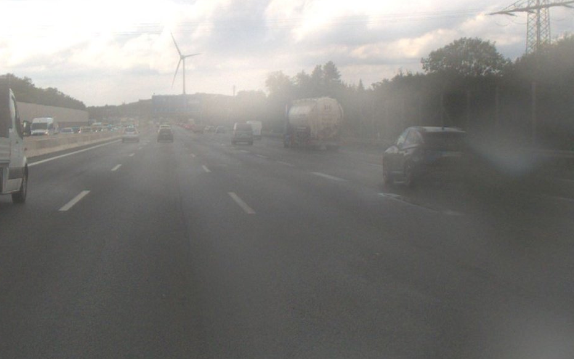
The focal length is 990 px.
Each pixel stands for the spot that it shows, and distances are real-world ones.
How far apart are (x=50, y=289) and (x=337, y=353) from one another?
11.8ft

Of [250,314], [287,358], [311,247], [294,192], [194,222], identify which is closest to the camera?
[287,358]

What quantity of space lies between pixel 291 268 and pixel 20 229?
5389mm

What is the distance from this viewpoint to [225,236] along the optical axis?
48.1 ft

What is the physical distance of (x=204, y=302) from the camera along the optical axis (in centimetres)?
896

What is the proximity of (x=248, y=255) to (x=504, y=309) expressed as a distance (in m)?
4.32

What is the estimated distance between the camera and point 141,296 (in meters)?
9.16

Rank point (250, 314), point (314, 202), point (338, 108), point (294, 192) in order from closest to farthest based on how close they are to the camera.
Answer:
point (250, 314) < point (314, 202) < point (294, 192) < point (338, 108)

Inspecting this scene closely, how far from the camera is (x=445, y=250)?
13.2 metres

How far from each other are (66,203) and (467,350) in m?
14.6

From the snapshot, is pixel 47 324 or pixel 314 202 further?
pixel 314 202

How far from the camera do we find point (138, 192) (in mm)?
24653

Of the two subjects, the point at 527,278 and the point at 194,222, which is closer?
the point at 527,278

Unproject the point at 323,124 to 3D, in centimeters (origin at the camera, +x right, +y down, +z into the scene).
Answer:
(262, -379, 7233)

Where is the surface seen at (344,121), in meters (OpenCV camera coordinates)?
(4.16, -4.03, 72.80)

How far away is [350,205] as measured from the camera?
20.8 metres

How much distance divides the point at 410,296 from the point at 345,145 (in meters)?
63.1

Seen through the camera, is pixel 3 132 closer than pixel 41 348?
No

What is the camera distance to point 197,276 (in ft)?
34.6

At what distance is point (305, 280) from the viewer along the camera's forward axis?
10.6 meters

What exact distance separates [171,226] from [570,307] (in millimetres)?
8211

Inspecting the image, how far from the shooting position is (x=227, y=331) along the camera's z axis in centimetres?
763

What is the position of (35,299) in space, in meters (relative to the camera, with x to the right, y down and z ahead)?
(-2.30, 1.05, 9.00)
